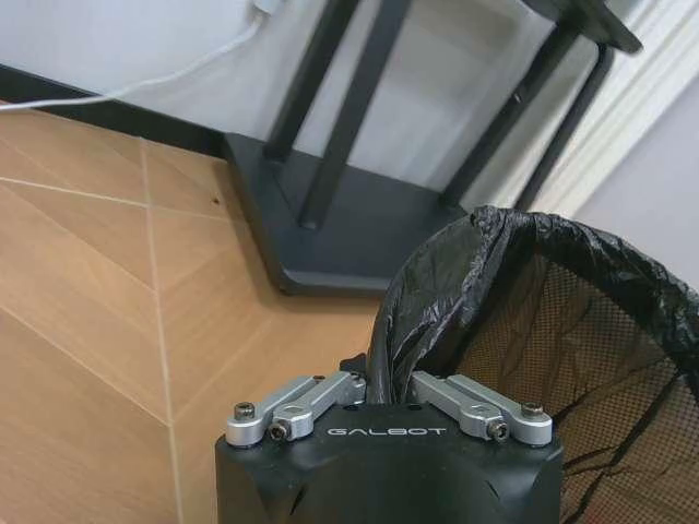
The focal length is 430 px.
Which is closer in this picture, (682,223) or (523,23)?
(523,23)

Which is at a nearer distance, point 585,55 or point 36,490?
point 36,490

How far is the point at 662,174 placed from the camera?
3.903 ft

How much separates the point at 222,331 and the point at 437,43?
783 millimetres

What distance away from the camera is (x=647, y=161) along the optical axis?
4.004 ft

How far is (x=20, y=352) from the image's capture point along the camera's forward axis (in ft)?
1.43

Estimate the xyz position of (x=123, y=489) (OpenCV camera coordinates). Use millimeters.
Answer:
(-209, 204, 391)

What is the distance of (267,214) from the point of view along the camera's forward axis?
0.70m

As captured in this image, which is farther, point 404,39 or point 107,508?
point 404,39

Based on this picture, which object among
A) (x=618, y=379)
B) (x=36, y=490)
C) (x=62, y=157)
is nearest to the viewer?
(x=618, y=379)

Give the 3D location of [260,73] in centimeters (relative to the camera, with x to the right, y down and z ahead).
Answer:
(-18.1, -39.0, 85.6)

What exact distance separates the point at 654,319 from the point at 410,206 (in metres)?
0.83

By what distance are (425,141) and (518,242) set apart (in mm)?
953

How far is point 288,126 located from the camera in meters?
0.82

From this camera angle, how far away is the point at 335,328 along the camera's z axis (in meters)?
0.70

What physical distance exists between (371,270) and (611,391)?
51.7 cm

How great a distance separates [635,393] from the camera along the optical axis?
227mm

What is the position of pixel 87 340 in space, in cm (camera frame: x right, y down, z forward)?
(-29.7, 8.1, 48.1)

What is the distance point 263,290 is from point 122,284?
20.4 cm

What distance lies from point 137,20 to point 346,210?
19.18 inches

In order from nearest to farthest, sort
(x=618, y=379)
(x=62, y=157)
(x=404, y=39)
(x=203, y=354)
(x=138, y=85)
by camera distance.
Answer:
(x=618, y=379) < (x=203, y=354) < (x=62, y=157) < (x=138, y=85) < (x=404, y=39)

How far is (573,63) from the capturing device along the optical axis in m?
1.01

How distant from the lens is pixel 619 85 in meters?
1.04
